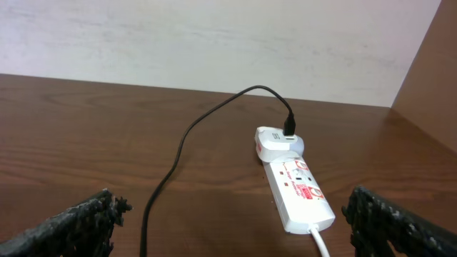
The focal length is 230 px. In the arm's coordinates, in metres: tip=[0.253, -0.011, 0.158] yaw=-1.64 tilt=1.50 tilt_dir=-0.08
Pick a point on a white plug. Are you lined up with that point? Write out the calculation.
White plug: at (278, 143)
Going straight down, the gripper lands: below the picture
Gap right in the picture ≈ 0.087 m
Gap up in the picture ≈ 0.228 m
Picture right, in the arm's axes = (cos(yaw), sin(yaw)) = (cos(-1.64), sin(-1.64)) = (-0.069, -0.998)
Picture up, in the arm's axes = (-sin(yaw), cos(yaw)) = (0.998, -0.069)
Move = gap right · picture right + gap up · picture up = 0.087 · (-0.069, -0.998) + 0.228 · (0.998, -0.069) = (0.222, -0.103) m
New position = tip + move = (0.253, -0.011) + (0.222, -0.103) = (0.475, -0.114) m
Distance to move = √(0.222² + (-0.103)²) = 0.245 m
Lined up (within 0.02 m)? 0.245 ≥ 0.02, so no
